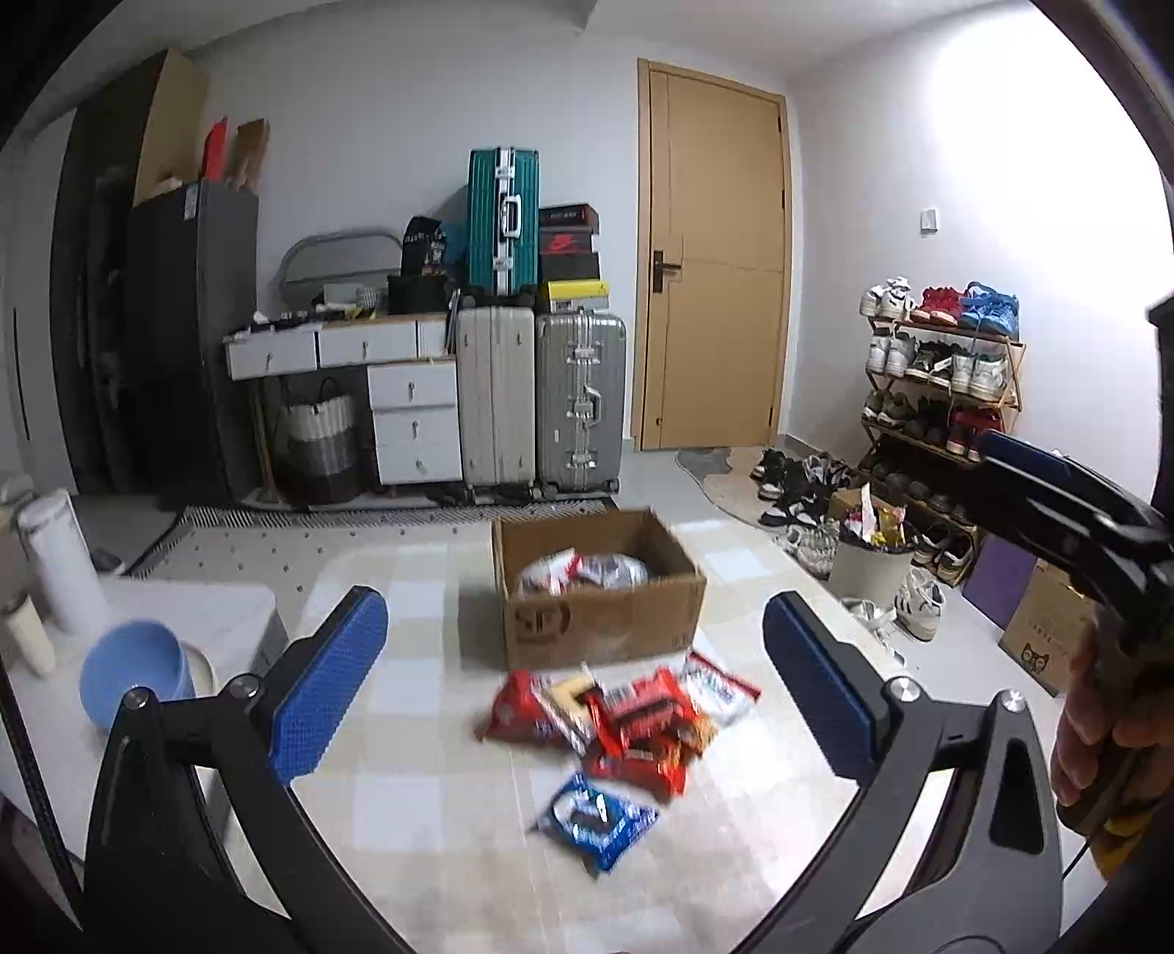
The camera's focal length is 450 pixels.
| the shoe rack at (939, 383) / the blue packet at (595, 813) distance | 2.075m. |
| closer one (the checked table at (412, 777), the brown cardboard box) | The checked table. |
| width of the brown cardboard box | 0.246m. |
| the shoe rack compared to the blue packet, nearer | The blue packet. |
